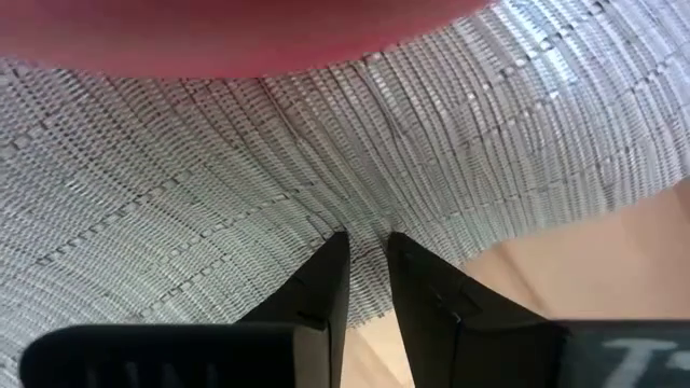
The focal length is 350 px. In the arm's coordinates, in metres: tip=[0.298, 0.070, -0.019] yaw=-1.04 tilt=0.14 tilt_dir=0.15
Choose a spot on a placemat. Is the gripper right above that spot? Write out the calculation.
Placemat: at (367, 205)
Going straight down, the gripper lands at: (378, 254)
Gap right in the picture ≈ -0.005 m
Gap up in the picture ≈ 0.018 m
Picture right, in the arm's axes = (cos(yaw), sin(yaw)) = (cos(-1.04), sin(-1.04)) = (0.506, -0.862)
Picture up, in the arm's axes = (-sin(yaw), cos(yaw)) = (0.862, 0.506)
Move = gap right * picture right + gap up * picture up = -0.005 * (0.506, -0.862) + 0.018 * (0.862, 0.506) = (0.013, 0.013) m
Target = tip + move = (0.298, 0.070) + (0.013, 0.013) = (0.311, 0.083) m
Length of the move = sqrt(0.013^2 + 0.013^2) = 0.018 m
Lined up (within 0.02 m)? 0.018 < 0.02, so yes
